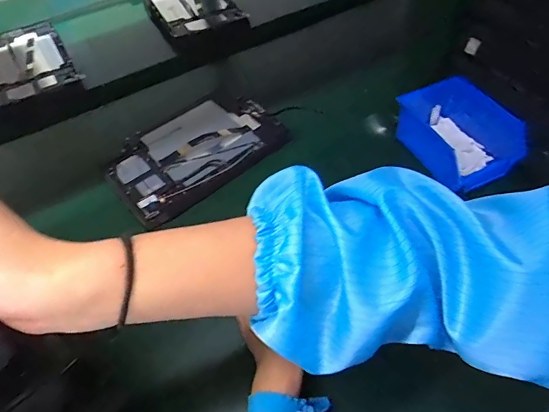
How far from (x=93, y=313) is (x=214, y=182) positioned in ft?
1.146

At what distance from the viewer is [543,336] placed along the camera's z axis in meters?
0.207

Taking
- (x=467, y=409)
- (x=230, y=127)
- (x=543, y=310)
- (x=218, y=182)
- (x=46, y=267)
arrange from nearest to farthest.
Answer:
1. (x=46, y=267)
2. (x=543, y=310)
3. (x=467, y=409)
4. (x=218, y=182)
5. (x=230, y=127)

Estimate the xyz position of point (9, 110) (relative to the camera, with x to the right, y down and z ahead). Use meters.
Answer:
(-0.448, -0.161, 0.674)

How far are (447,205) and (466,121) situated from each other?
0.379 meters

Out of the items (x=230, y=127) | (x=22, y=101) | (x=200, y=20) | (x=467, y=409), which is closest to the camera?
(x=467, y=409)

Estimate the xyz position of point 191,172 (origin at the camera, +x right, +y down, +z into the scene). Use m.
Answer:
(-0.114, -0.046, 0.555)

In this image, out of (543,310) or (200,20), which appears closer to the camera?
(543,310)

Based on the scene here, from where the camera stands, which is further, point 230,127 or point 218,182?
point 230,127

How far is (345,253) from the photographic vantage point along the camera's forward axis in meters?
0.220

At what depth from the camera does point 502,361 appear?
0.221 meters

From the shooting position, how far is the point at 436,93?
561mm

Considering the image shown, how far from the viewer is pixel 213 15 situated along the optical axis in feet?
2.712

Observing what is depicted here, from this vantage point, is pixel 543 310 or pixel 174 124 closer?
pixel 543 310

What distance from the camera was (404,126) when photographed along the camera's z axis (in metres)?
0.558

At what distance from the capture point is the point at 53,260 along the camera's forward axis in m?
0.184

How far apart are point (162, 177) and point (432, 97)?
1.292 ft

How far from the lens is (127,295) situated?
0.200m

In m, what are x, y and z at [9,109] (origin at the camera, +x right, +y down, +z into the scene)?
(-0.448, -0.163, 0.674)

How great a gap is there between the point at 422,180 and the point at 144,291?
0.180 meters

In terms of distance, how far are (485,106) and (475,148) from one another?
0.058 metres

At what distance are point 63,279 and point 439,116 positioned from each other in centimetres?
55.8

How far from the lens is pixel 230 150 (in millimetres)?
573
